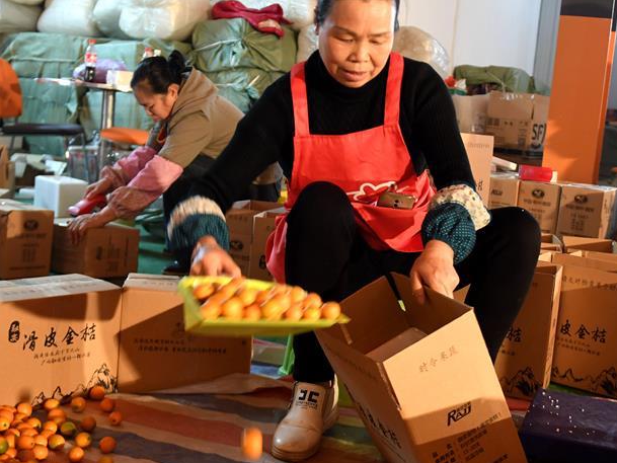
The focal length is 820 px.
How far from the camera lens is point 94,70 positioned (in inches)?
199

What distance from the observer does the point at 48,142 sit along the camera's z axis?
277 inches

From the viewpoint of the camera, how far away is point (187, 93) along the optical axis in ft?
10.5

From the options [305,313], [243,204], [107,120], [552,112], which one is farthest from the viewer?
[107,120]

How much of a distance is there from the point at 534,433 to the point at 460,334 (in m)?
0.43

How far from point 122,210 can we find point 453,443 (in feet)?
6.74

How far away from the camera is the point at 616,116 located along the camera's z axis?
792 cm

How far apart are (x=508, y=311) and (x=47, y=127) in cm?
470

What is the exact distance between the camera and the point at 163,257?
378cm

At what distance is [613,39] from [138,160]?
107 inches

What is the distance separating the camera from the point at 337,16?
1544 mm

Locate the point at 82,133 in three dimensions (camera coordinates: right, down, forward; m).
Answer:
(-1.61, -0.70, 5.86)

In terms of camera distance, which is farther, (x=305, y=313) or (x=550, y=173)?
(x=550, y=173)

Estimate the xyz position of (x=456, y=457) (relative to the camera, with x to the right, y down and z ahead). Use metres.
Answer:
(0.25, 0.38, 1.39)

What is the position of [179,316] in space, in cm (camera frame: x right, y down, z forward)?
(-32, 21, 202)

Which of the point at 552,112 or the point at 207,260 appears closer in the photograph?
the point at 207,260

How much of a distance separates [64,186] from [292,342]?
92.2 inches

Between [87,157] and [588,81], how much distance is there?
117 inches

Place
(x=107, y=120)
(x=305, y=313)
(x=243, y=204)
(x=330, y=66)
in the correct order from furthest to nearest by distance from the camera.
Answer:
1. (x=107, y=120)
2. (x=243, y=204)
3. (x=330, y=66)
4. (x=305, y=313)

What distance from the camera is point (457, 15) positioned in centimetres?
679

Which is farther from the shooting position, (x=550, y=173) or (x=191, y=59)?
(x=191, y=59)

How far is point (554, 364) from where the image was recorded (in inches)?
93.4

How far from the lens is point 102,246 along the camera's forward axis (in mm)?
3234
